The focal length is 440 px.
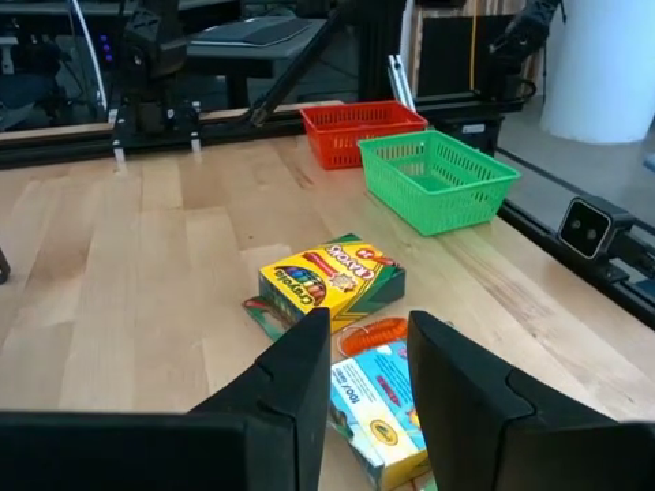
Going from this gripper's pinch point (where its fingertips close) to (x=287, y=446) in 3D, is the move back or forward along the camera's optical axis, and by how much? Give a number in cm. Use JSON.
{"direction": "back", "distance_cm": 5.5}

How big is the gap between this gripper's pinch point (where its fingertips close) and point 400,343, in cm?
17.9

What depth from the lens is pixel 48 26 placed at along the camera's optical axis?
3.584 feet

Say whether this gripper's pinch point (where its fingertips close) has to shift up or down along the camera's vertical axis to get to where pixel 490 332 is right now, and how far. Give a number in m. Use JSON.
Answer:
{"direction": "down", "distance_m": 0.047}

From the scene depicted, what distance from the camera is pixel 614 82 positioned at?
2572 millimetres

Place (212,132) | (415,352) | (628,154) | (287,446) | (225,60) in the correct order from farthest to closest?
1. (628,154)
2. (225,60)
3. (212,132)
4. (415,352)
5. (287,446)

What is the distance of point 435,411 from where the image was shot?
0.275 ft

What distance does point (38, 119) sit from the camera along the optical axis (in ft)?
8.084

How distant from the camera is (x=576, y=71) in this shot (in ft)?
8.800

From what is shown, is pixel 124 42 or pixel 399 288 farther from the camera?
pixel 124 42

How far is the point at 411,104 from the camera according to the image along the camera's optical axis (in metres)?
0.686

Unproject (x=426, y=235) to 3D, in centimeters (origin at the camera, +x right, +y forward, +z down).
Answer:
(10.2, 45.8, -1.0)

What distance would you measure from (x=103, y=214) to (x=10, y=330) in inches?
7.47

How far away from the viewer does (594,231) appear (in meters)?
0.385

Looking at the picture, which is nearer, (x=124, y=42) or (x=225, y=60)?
(x=124, y=42)

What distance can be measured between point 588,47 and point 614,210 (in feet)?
9.092

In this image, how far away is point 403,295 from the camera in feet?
1.231

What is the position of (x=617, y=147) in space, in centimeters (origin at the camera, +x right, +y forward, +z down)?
(185.4, 282.4, -62.4)

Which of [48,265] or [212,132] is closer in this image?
[48,265]

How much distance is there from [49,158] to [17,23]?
76.5 cm

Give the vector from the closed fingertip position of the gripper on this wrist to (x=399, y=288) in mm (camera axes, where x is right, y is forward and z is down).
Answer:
(50, 259, 16)

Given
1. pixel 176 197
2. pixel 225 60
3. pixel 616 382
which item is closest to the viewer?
pixel 616 382

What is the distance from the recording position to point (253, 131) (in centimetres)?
70.1

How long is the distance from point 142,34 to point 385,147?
1.128ft

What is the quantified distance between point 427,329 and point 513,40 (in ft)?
2.610

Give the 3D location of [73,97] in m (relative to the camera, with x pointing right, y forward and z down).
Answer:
(-1.543, 2.648, -0.897)

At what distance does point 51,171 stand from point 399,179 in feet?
1.568
